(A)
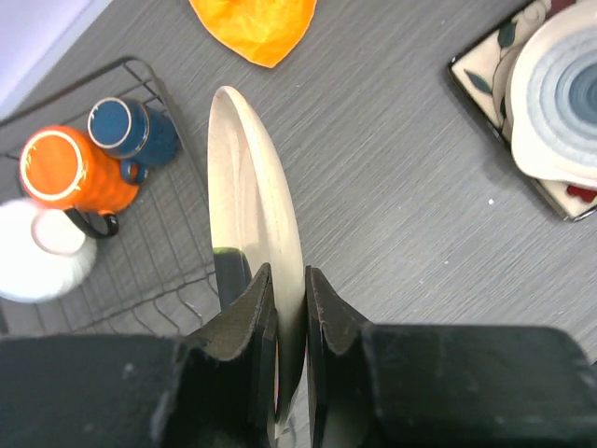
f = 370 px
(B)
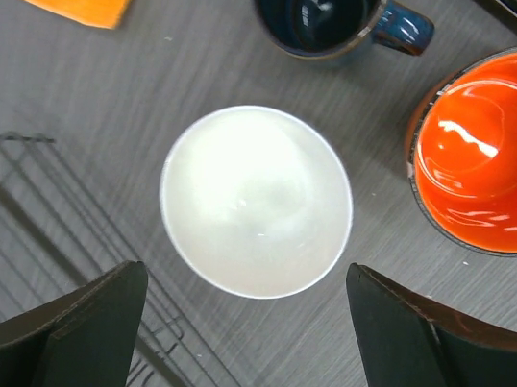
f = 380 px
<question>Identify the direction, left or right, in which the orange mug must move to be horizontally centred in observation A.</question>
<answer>Right</answer>
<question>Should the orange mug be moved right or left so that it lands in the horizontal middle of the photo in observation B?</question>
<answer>Left</answer>
